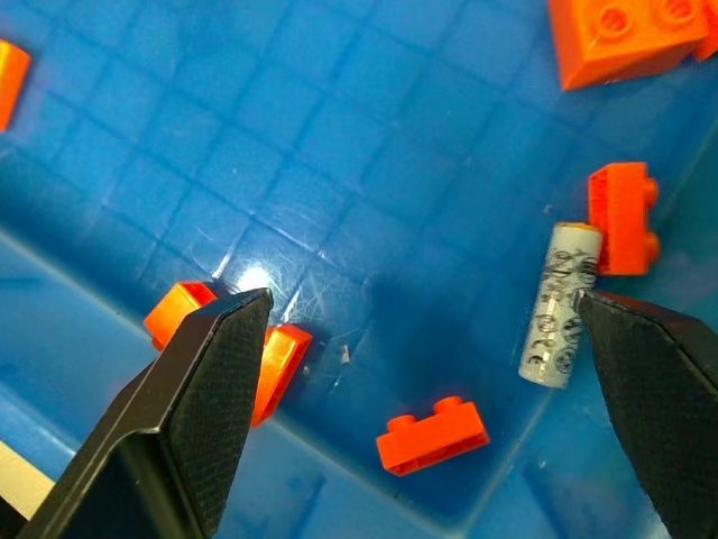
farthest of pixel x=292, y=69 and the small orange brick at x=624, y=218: Pixel x=292, y=69.
